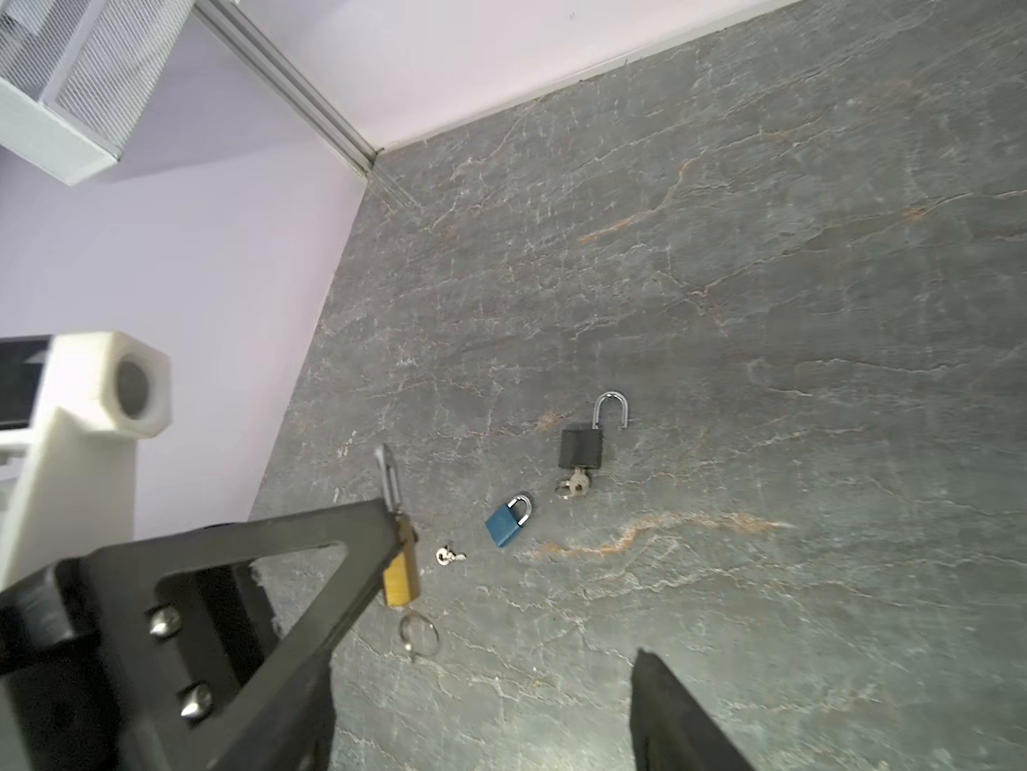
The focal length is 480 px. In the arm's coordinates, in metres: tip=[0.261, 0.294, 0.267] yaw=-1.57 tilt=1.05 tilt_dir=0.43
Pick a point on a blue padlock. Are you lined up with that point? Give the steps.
Blue padlock: pixel (503, 526)
Where the gripper would land if it went straight down: (728, 658)
Gap right in the image ~ -0.148 m
Gap up in the image ~ 0.091 m
Image right, in the arm's axes = (cos(yaw), sin(yaw)) = (cos(-1.57), sin(-1.57)) = (0.001, -1.000)
Image up, in the arm's axes = (-sin(yaw), cos(yaw)) = (1.000, 0.001)
Move = gap right * image right + gap up * image up = -0.148 * (0.001, -1.000) + 0.091 * (1.000, 0.001) = (0.091, 0.148) m
New position = tip + move = (0.261, 0.294) + (0.091, 0.148) = (0.352, 0.442) m
Length of the move = sqrt(0.091**2 + 0.148**2) = 0.174 m
Lined up (within 0.02 m)? 0.174 >= 0.02, so no
